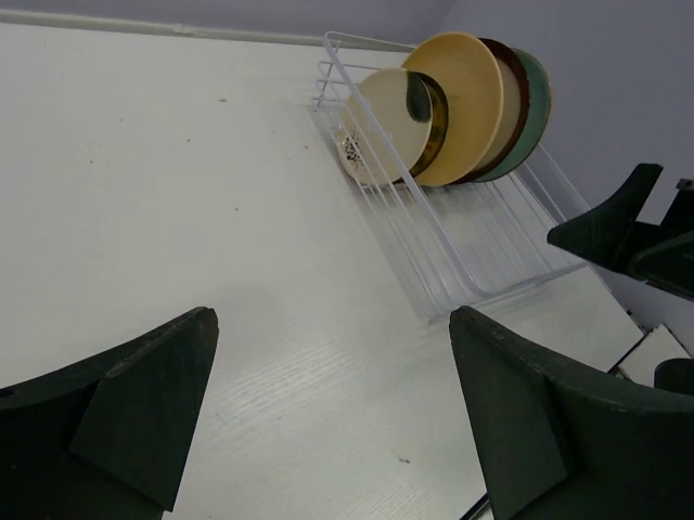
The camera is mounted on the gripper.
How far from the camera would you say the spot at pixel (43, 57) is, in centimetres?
Looks like 47.2 cm.
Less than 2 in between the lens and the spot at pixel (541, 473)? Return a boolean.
False
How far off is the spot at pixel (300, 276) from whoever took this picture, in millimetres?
Roughly 468 mm.
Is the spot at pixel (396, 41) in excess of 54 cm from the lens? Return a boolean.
True
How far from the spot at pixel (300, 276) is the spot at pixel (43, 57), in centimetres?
Around 38.0 cm.
